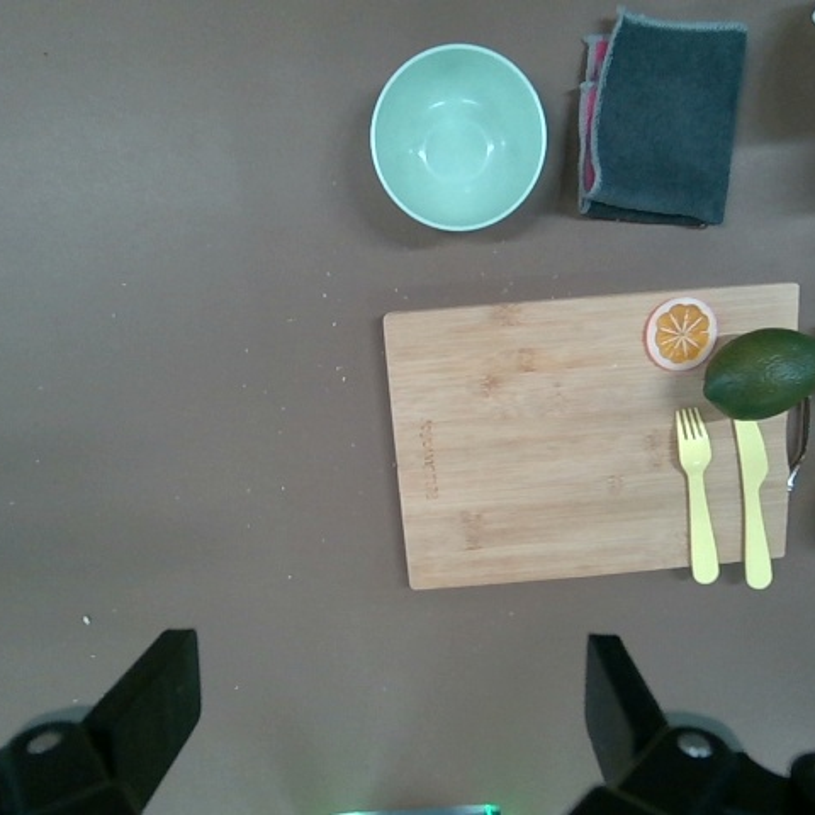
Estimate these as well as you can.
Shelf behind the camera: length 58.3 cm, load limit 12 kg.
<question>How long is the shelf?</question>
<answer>58.3 cm</answer>
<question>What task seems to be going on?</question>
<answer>Tabletop object handling with a gripper</answer>
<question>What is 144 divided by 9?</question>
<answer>144 divided by 9 is 16.</answer>
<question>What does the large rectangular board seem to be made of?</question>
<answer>Wood, possibly bamboo</answer>
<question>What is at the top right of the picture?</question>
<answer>It is a folded dark blue-green cloth.</answer>
<question>Give me the side offset to the cutting board at [556, 442], measured from the fingertips. Tell me briefly.</question>
<answer>108 millimetres right.</answer>
